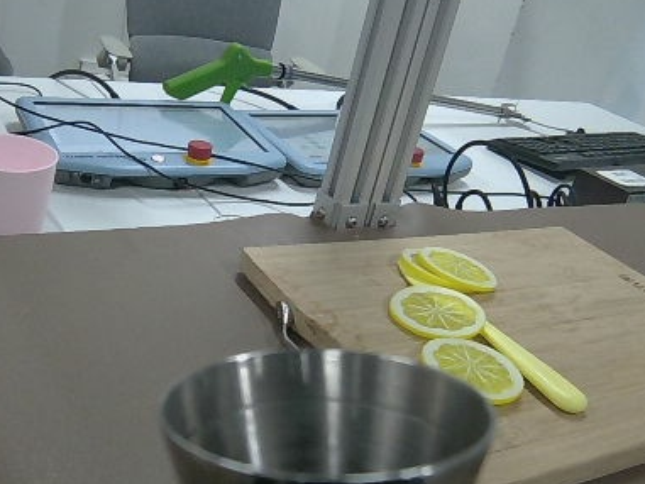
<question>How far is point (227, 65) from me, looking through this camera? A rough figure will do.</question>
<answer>The photo places point (227, 65) at a depth of 109 cm.</answer>
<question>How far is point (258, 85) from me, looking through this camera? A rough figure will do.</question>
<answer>The photo places point (258, 85) at a depth of 132 cm.</answer>
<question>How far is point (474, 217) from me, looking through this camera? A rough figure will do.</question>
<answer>The photo places point (474, 217) at a depth of 72 cm.</answer>
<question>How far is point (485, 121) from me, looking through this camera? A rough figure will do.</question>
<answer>The photo places point (485, 121) at a depth of 151 cm.</answer>
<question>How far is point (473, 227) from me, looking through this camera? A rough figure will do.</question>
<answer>The photo places point (473, 227) at a depth of 70 cm.</answer>
